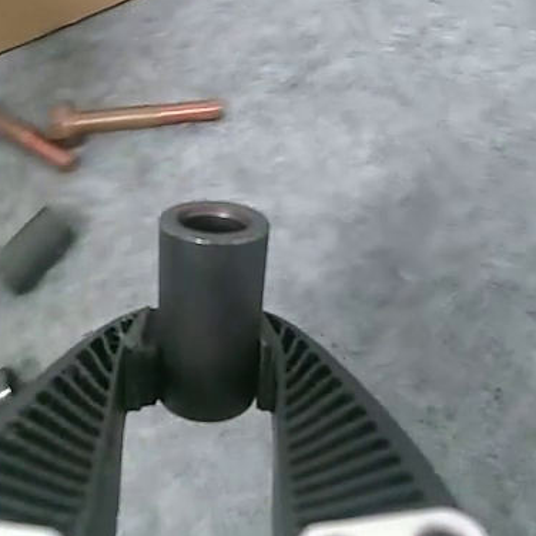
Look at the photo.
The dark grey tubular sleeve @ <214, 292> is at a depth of 115 millimeters.
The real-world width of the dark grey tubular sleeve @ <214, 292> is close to 20 millimeters.
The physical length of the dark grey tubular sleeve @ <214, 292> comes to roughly 43 millimeters.
